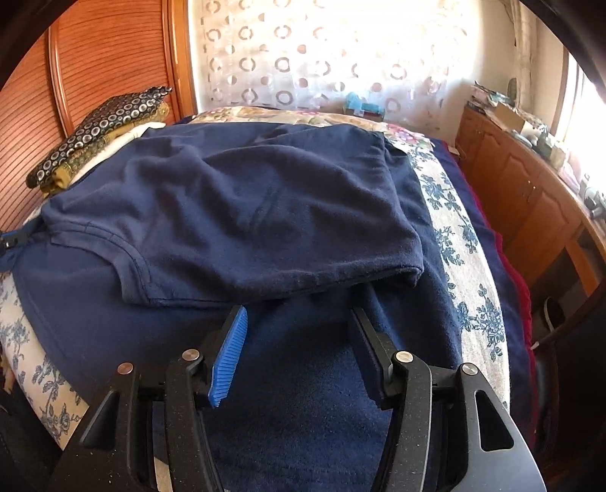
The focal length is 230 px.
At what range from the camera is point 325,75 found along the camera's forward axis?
1.517 meters

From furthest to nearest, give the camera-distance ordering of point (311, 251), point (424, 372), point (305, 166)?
point (305, 166)
point (311, 251)
point (424, 372)

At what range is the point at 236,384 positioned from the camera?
9.7 cm

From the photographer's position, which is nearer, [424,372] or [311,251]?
[424,372]

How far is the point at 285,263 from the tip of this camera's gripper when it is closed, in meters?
0.032

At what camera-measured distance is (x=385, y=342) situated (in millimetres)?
84

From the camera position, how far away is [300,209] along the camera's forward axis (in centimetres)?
16.4

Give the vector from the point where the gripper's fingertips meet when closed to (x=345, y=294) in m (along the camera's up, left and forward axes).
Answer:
(0.012, -0.027, 0.001)

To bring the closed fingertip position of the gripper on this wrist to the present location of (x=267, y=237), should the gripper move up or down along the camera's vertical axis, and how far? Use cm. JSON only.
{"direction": "up", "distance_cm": 4.6}

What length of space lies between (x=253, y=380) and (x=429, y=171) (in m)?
0.296

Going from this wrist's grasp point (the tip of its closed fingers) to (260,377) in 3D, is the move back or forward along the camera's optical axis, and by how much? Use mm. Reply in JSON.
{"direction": "back", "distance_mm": 28}

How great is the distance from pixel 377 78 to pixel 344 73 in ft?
0.908

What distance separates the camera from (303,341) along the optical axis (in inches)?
4.54

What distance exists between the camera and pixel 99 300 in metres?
0.121

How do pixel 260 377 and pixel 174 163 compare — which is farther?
pixel 174 163

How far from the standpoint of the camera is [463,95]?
126.3 centimetres

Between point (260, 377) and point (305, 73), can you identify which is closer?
point (260, 377)

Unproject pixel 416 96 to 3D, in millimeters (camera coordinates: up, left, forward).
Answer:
(1277, -982, 1425)

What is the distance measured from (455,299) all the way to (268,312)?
128mm

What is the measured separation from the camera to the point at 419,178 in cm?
23.9

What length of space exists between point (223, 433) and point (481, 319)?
175 millimetres

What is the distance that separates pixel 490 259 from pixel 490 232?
5.12 inches

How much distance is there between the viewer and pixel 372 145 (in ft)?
0.815

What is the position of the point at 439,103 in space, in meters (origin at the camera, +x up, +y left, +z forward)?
(1.245, -1.195, 1.401)

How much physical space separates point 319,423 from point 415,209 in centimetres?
18.1

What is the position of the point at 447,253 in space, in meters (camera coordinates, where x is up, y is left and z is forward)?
(-0.002, -0.124, 0.164)

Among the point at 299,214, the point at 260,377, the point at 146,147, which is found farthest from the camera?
the point at 146,147
